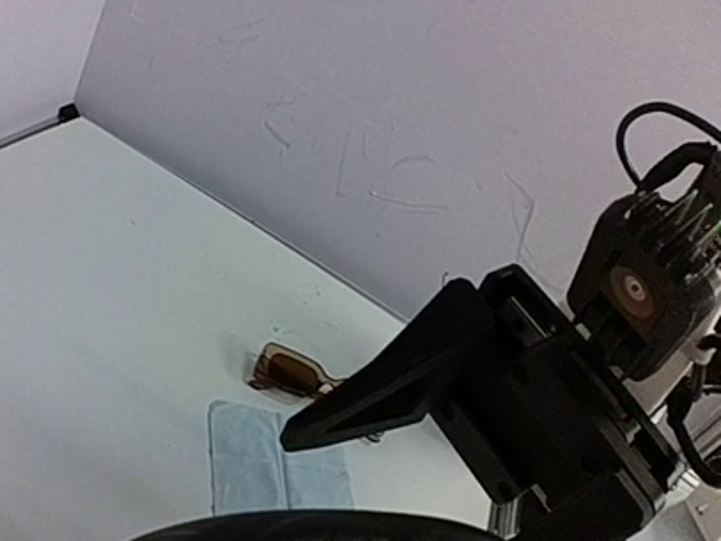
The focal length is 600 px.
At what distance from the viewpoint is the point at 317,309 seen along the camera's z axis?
2.342 feet

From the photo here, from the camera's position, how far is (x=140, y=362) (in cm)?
51.6

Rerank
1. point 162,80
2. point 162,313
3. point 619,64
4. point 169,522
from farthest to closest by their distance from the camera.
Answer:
point 162,80 → point 619,64 → point 162,313 → point 169,522

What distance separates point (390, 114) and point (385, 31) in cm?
10.3

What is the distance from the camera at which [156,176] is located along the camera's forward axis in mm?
760

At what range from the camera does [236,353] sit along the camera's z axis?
1.931 ft

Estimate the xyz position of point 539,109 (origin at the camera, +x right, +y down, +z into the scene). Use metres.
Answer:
(0.213, -0.189, 0.678)

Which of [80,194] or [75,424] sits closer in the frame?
[75,424]

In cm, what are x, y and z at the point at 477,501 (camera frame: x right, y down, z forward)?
(12.9, 24.1, 60.4)

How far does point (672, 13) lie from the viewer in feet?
1.93

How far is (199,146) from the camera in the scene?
80.2 cm

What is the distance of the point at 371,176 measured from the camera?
0.77m

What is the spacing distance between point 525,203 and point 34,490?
0.62m

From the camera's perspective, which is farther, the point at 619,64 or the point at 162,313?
the point at 619,64

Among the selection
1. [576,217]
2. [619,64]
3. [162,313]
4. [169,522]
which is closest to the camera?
[169,522]

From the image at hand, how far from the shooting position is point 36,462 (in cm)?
38.9

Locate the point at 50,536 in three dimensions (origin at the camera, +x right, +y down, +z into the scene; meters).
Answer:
(-0.212, 0.185, 0.352)

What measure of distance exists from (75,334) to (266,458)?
0.21 m

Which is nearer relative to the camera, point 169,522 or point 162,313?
point 169,522

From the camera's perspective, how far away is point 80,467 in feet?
1.34

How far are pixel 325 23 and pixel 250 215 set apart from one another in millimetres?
285

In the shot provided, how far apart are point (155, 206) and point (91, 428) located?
13.40 inches

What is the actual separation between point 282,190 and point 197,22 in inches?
9.98
